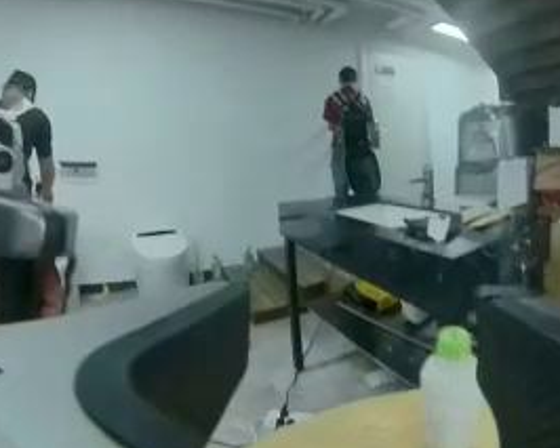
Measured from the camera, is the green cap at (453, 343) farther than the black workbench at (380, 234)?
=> no
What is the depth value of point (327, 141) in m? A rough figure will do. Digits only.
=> 3.0
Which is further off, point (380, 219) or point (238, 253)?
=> point (238, 253)
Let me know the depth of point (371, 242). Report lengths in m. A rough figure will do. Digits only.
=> 0.8
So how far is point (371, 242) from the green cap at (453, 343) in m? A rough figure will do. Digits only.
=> 0.6
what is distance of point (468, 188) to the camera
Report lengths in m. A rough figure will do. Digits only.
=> 1.9
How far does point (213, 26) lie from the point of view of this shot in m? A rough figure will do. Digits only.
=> 2.5
